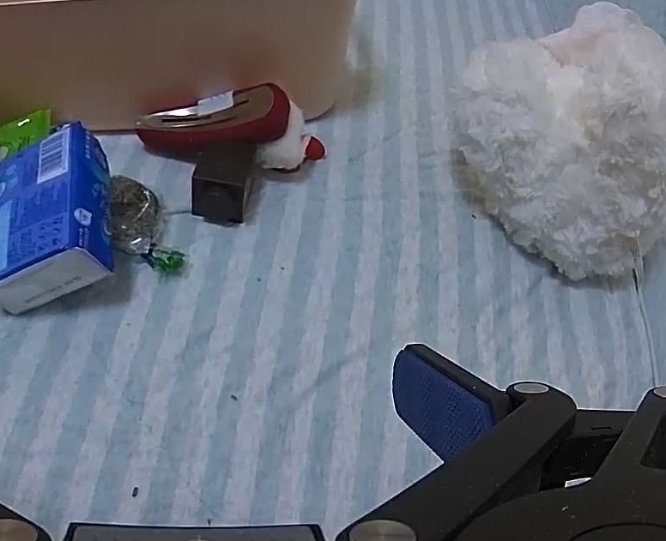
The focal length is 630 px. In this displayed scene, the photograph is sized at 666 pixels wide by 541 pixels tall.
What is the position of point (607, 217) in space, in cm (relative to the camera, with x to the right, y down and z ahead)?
(16.5, -2.7, 35.9)

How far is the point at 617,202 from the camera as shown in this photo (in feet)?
1.150

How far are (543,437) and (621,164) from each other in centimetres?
30.0

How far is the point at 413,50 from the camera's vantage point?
1.791 feet

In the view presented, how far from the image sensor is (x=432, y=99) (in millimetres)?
498

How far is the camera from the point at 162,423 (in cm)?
30.4

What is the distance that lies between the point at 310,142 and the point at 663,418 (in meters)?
0.355

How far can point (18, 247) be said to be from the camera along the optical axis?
301 mm

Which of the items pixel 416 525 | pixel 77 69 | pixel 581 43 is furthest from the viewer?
pixel 581 43

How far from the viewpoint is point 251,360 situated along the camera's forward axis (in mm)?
334

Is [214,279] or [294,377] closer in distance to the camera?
[294,377]

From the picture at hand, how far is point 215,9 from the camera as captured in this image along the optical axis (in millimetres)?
364

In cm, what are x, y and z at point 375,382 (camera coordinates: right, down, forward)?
(2.4, 5.9, 33.8)

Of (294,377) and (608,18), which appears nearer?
(294,377)

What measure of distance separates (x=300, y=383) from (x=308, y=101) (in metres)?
0.213

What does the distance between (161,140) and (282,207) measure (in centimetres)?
9.3

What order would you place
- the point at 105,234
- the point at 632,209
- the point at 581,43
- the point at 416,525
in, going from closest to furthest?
the point at 416,525 < the point at 105,234 < the point at 632,209 < the point at 581,43

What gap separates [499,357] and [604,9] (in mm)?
256

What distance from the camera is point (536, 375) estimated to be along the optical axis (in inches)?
13.95

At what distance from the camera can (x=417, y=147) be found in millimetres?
456

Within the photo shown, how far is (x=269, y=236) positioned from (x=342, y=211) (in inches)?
2.04

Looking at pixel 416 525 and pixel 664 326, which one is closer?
pixel 416 525

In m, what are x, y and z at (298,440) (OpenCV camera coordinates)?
(-0.015, 0.084, 0.312)
